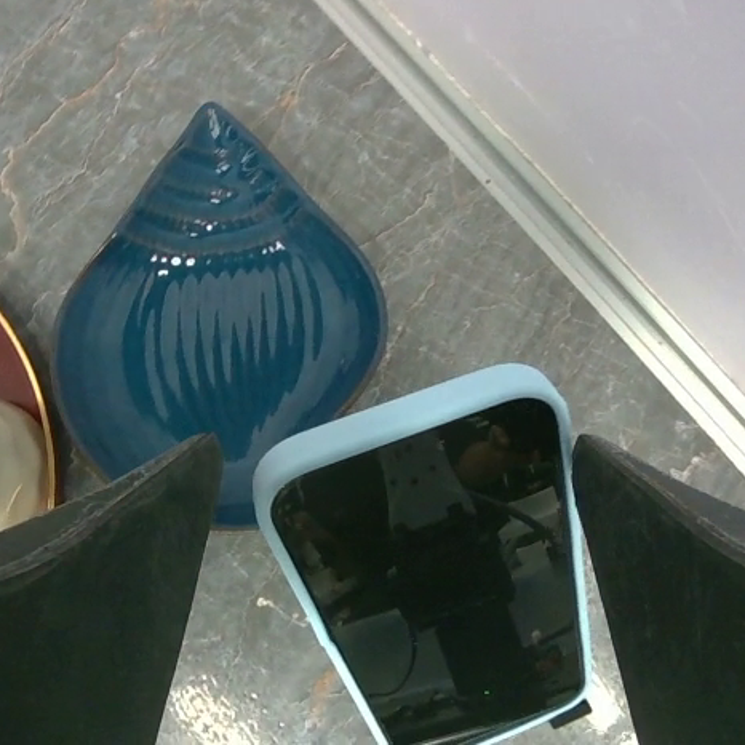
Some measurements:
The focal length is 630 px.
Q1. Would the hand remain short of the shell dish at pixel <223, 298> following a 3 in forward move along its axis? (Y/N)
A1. Y

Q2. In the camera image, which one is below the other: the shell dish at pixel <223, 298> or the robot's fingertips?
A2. the robot's fingertips

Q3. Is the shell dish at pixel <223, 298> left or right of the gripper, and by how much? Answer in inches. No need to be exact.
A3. left: 4 in

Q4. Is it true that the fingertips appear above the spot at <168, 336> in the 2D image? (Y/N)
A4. N

